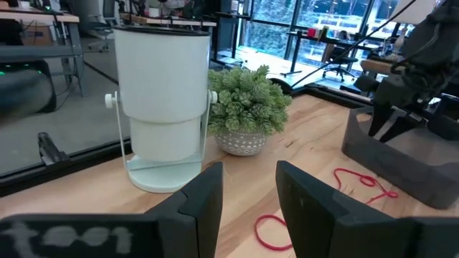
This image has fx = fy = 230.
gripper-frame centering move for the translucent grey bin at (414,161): Right by 259 millimetres, down by 101 millimetres
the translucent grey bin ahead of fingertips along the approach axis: 206 millimetres
